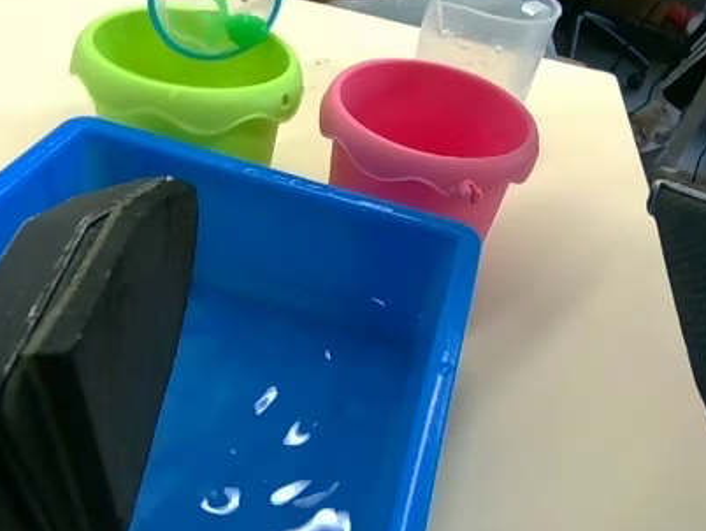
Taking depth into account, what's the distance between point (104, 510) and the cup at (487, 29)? About 41 cm apart.
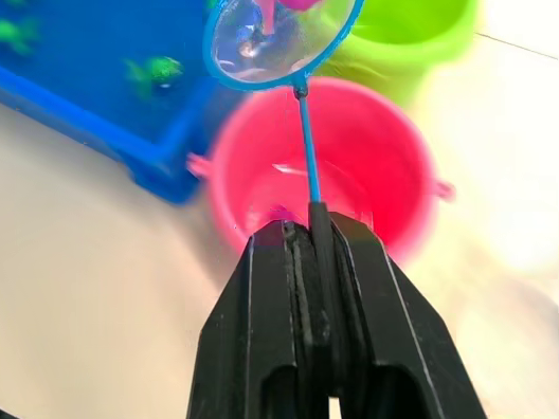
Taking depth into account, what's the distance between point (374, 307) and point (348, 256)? About 1 cm apart.
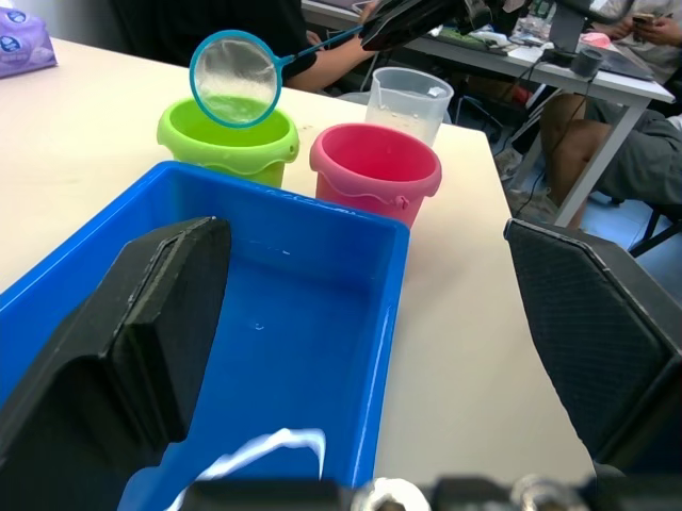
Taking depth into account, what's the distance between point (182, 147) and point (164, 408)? About 28 cm apart.
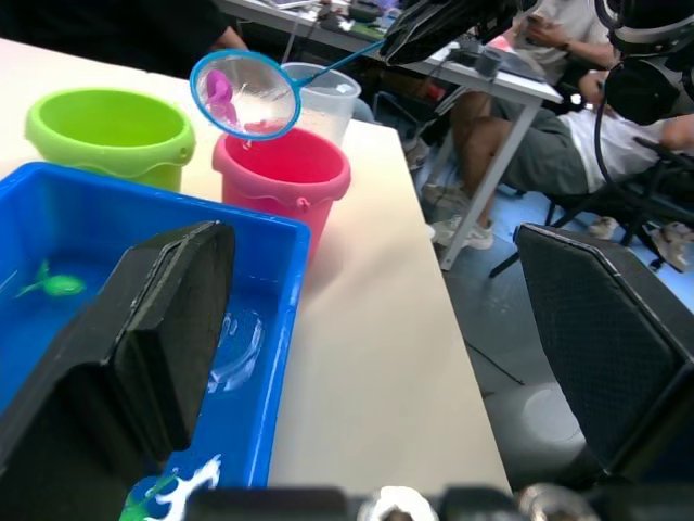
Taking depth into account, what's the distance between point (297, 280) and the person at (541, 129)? About 131 cm apart.
